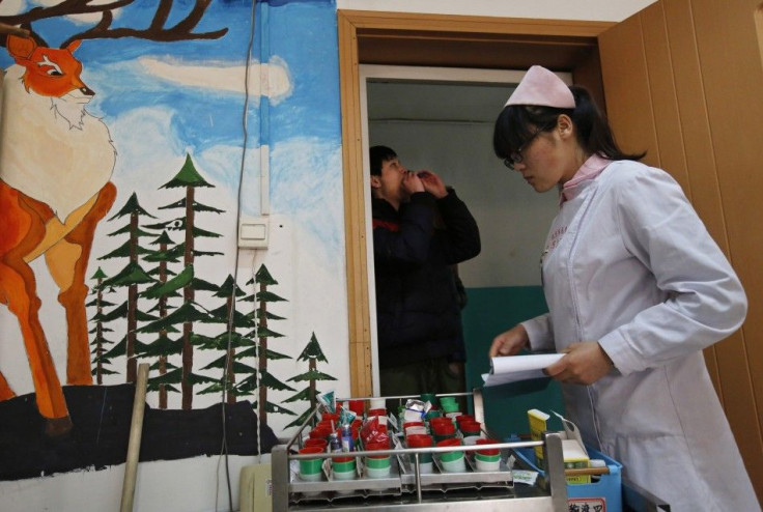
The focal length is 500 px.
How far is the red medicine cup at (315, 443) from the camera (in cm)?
75.7
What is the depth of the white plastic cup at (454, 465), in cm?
66.2
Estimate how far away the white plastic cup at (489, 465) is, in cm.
65.7
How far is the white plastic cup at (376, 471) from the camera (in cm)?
66.2
